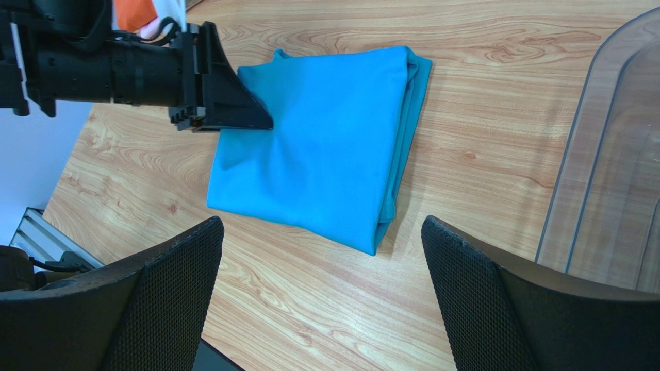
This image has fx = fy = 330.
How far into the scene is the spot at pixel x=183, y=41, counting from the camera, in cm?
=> 30.0 centimetres
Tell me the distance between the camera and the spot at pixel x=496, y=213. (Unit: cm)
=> 26.3 centimetres
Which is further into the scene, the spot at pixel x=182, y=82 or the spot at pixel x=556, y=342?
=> the spot at pixel x=182, y=82
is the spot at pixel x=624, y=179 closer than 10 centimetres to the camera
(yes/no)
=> no
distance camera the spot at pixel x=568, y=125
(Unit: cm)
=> 25.6 centimetres
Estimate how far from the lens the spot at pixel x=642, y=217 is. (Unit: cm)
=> 22.0 centimetres
